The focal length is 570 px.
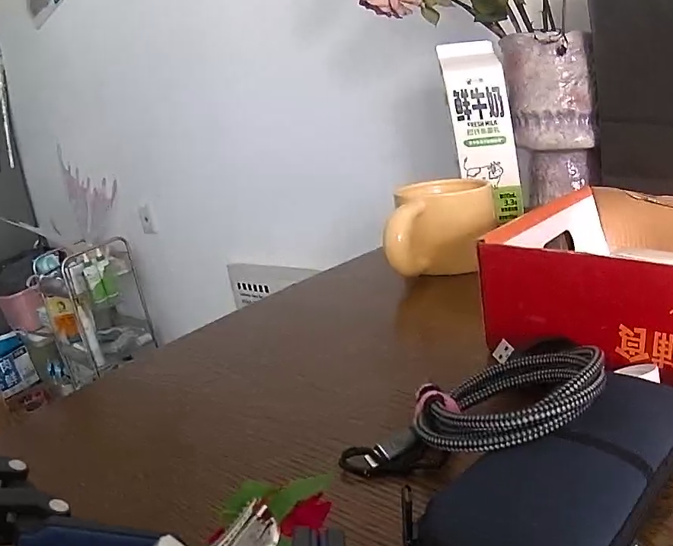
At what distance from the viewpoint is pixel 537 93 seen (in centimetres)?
62.6

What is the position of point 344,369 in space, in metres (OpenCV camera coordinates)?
(0.005, 0.062, 0.357)

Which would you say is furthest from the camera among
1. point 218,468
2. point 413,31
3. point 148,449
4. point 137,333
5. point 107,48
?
point 137,333

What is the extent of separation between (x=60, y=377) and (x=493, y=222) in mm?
1999

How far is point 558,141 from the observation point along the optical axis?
24.88 inches

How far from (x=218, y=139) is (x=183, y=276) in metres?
0.487

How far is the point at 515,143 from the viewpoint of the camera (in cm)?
67.4

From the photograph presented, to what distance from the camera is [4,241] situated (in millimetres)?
2375

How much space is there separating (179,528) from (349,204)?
0.887m

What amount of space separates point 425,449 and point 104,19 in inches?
66.48

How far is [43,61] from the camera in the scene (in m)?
1.911

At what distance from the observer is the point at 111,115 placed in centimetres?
163.7

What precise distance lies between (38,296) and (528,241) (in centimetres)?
207.6

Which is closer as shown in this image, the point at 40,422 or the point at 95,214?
the point at 40,422

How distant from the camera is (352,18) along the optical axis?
0.927m

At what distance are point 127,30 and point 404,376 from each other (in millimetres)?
1469

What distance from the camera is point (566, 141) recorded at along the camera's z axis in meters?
0.626

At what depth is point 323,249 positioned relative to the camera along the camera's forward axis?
3.831ft

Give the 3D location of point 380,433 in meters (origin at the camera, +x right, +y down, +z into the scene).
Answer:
(0.023, 0.081, 0.278)

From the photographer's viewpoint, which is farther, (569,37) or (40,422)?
(569,37)

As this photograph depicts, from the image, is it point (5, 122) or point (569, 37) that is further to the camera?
point (5, 122)

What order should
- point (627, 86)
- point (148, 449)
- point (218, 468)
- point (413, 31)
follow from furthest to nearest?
point (413, 31) > point (627, 86) > point (148, 449) > point (218, 468)

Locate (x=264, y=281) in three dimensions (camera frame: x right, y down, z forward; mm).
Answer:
(-169, 19, 1335)
